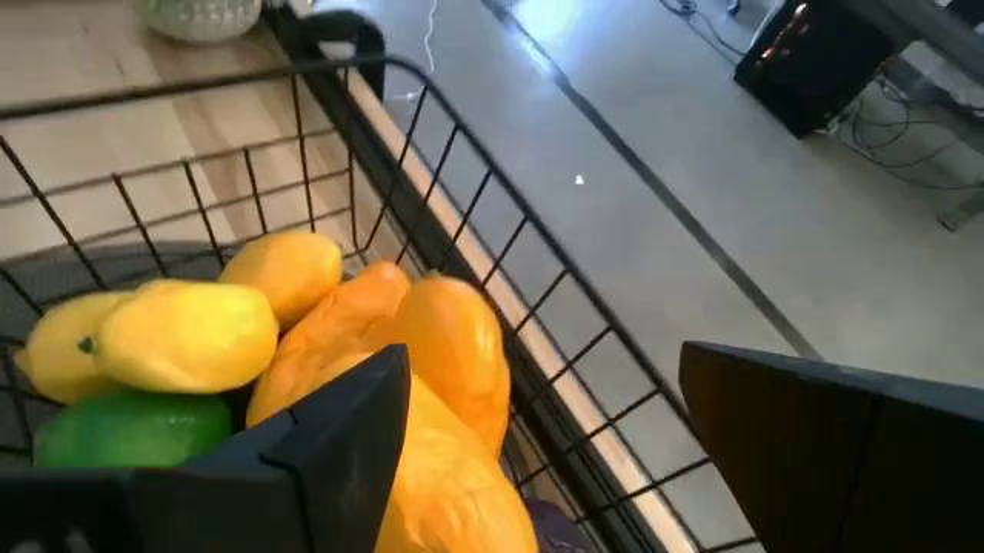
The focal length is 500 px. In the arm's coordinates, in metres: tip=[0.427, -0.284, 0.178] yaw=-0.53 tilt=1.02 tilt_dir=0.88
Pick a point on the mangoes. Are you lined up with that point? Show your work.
Mangoes: at (438, 361)
Spot straight below the gripper: (470, 465)
Offset right in the picture ≈ -0.012 m
Offset up in the picture ≈ 0.048 m
Picture right, in the arm's axes = (cos(yaw), sin(yaw)) = (cos(-0.53), sin(-0.53)) = (0.863, -0.506)
Picture up, in the arm's axes = (-sin(yaw), cos(yaw)) = (0.506, 0.863)
Move = offset right × picture right + offset up × picture up = -0.012 × (0.863, -0.506) + 0.048 × (0.506, 0.863) = (0.014, 0.047) m
New position = tip + move = (0.427, -0.284) + (0.014, 0.047) = (0.441, -0.237) m
Distance to move = √(0.014² + 0.047²) = 0.049 m
Lined up (within 0.02 m)? 0.049 ≥ 0.02, so no
